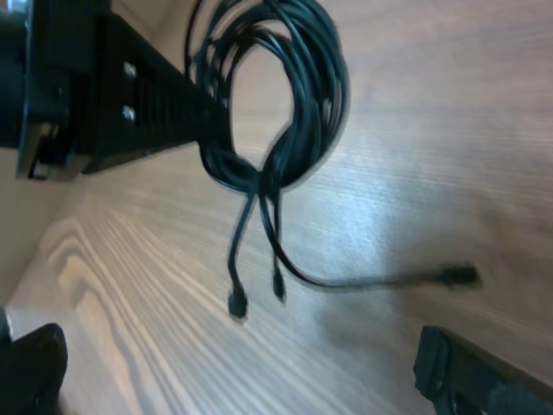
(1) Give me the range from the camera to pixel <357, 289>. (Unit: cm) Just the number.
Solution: 24.4
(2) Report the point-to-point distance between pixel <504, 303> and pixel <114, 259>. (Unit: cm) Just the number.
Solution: 44.1
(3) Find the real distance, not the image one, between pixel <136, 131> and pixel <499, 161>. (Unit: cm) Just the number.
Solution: 19.7
